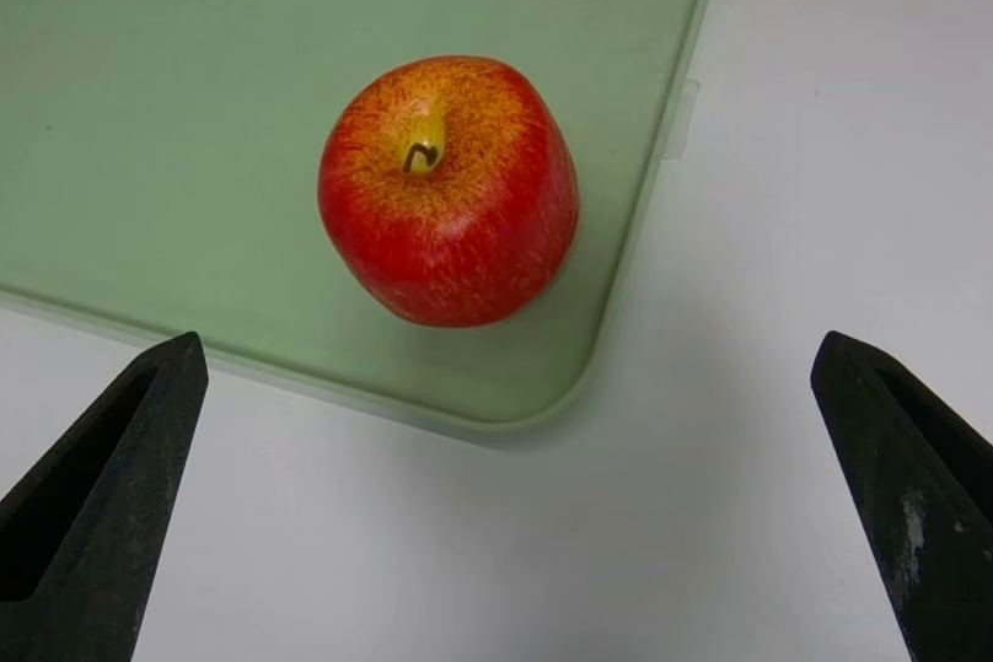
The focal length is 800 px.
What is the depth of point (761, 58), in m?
0.27
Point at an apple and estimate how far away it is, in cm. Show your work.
Location: (445, 177)
Opposite edges: (382, 76), (518, 309)
Size in the image = sqrt((518 - 382)^2 + (309 - 76)^2) = 270 px
Real size: about 8.0 cm
Distance from the camera = focal length * real size / size in the image = 800 * 8.0 / 270 = 23.7 cm
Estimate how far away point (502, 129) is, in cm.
21.6
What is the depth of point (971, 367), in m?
0.23
